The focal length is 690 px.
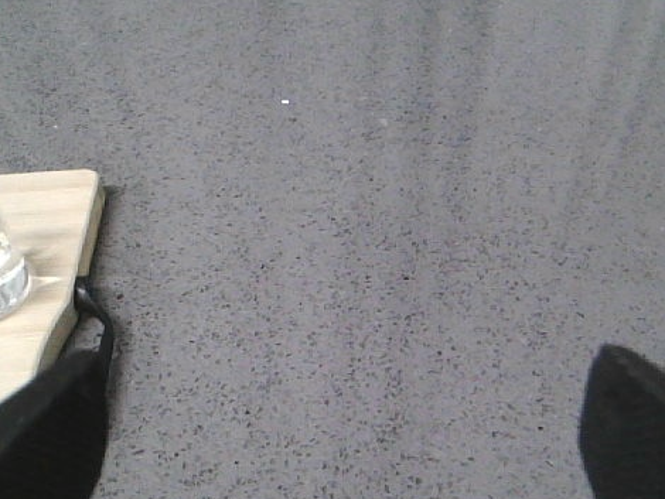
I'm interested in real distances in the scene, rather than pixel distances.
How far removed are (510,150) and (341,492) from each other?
0.250m

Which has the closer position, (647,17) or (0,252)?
(0,252)

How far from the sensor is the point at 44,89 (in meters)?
0.493

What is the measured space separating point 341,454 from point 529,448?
0.259 ft

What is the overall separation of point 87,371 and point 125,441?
212mm

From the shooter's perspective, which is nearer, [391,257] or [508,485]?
[508,485]

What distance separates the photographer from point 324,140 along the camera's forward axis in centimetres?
44.9

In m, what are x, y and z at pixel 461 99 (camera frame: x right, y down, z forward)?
(0.092, -0.106, 0.483)

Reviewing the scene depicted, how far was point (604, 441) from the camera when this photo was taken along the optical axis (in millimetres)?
109

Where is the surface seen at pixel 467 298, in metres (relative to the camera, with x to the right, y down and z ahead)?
(0.069, 0.025, 0.353)

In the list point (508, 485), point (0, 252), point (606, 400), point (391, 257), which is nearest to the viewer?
point (606, 400)

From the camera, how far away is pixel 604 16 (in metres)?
0.570

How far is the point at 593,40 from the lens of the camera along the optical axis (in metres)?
0.541

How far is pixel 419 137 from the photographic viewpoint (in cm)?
45.0

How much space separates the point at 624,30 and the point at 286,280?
378 millimetres

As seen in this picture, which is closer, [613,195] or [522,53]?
[613,195]

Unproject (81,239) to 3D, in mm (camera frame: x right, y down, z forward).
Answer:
(-128, -5, 362)

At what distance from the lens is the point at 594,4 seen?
22.95 inches

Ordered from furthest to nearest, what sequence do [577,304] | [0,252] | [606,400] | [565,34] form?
[565,34] > [577,304] > [0,252] > [606,400]

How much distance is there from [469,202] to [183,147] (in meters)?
0.185

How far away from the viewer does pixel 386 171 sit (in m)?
0.426

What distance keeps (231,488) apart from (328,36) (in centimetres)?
37.6

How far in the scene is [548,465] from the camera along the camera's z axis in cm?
29.0
